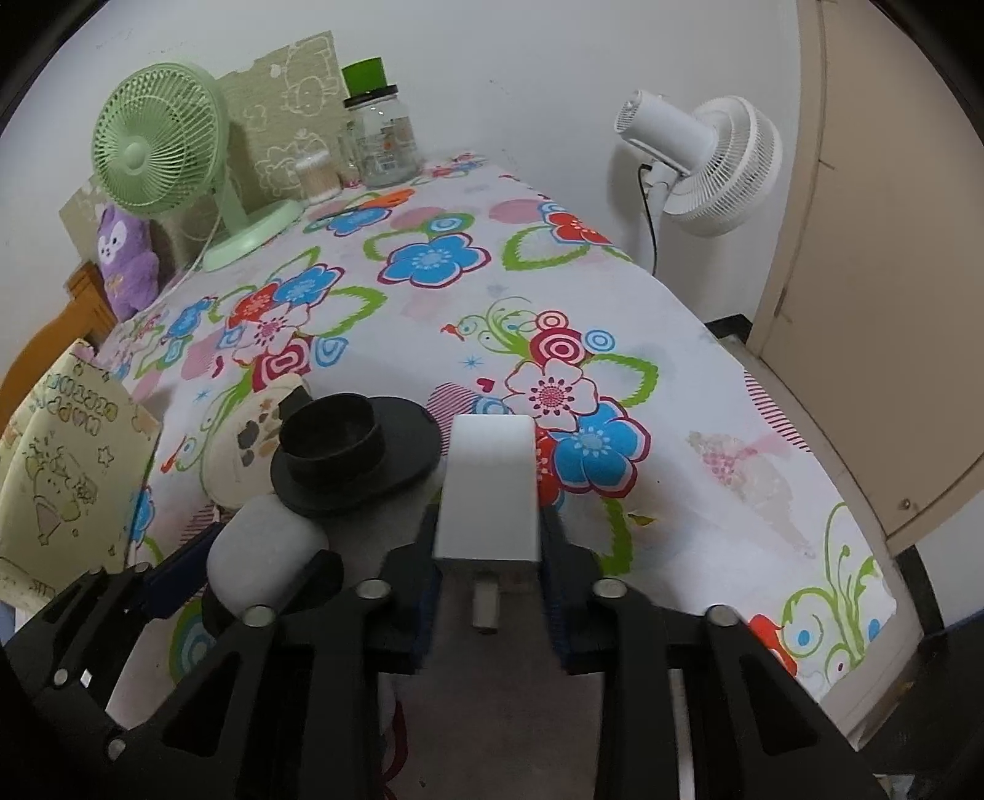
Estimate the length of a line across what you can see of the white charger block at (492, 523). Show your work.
True size ≈ 2.6 cm
Opposite edges: (437, 523), (539, 523)
Size in the image = 539 - 437 = 102 px
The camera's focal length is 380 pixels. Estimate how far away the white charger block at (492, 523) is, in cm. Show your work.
Depth = focal length * true size / size in the image = 380 * 2.6 / 102 = 9.7 cm
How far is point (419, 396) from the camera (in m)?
0.174
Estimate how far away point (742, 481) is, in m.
0.123
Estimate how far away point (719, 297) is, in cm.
95.5
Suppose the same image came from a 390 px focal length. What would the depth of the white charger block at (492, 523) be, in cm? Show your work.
Depth = focal length * true size / size in the image = 390 * 2.6 / 102 = 9.9 cm
